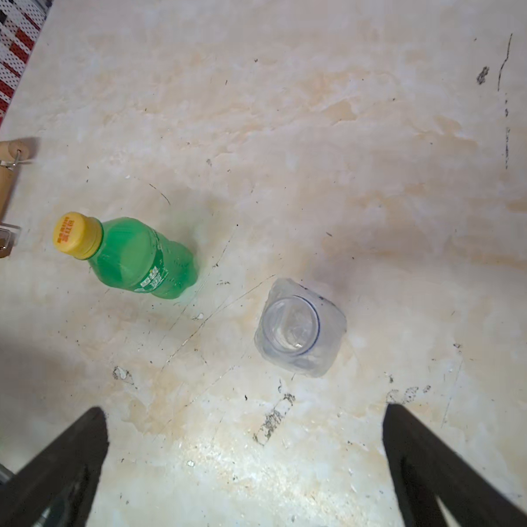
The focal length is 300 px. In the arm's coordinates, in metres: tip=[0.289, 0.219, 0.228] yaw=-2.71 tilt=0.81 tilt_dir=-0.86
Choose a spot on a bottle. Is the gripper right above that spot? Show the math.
Bottle: at (136, 260)
Where the gripper would land: (308, 381)
Offset right in the image ≈ -0.132 m
Offset up in the image ≈ 0.095 m
Image right, in the arm's axes = (cos(yaw), sin(yaw)) = (cos(-2.71), sin(-2.71)) = (-0.908, -0.418)
Image up, in the arm's axes = (-sin(yaw), cos(yaw)) = (0.418, -0.908)
Move = offset right * image right + offset up * image up = -0.132 * (-0.908, -0.418) + 0.095 * (0.418, -0.908) = (0.160, -0.031) m
Goal = tip + move = (0.289, 0.219) + (0.160, -0.031) = (0.449, 0.188) m
Length of the move = sqrt(0.160^2 + (-0.031)^2) = 0.163 m
Lined up (within 0.02 m)? 0.163 >= 0.02, so no
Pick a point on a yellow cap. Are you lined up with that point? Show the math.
Yellow cap: at (77, 233)
Where the gripper would land: (308, 381)
Offset right in the image ≈ -0.145 m
Offset up in the image ≈ 0.100 m
Image right, in the arm's axes = (cos(yaw), sin(yaw)) = (cos(-2.71), sin(-2.71)) = (-0.908, -0.418)
Image up, in the arm's axes = (-sin(yaw), cos(yaw)) = (0.418, -0.908)
Move = offset right * image right + offset up * image up = -0.145 * (-0.908, -0.418) + 0.100 * (0.418, -0.908) = (0.173, -0.030) m
Goal = tip + move = (0.289, 0.219) + (0.173, -0.030) = (0.462, 0.189) m
Length of the move = sqrt(0.173^2 + (-0.030)^2) = 0.176 m
Lined up (within 0.02 m)? 0.176 >= 0.02, so no
